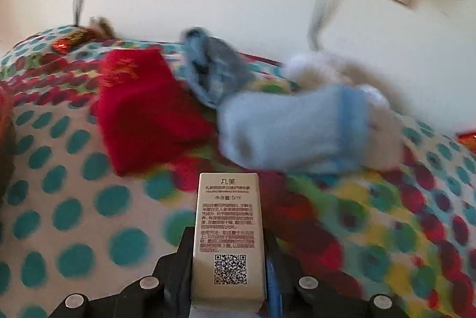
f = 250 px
Operator: Does the part of the dotted cloth at (414, 221) fall inside the left half of the frame?
Options: no | yes
Robot: no
Operator: Which half of the frame is the better place to drop a tool that must not touch the part of the dotted cloth at (414, 221), right or left?
Options: left | right
Robot: left
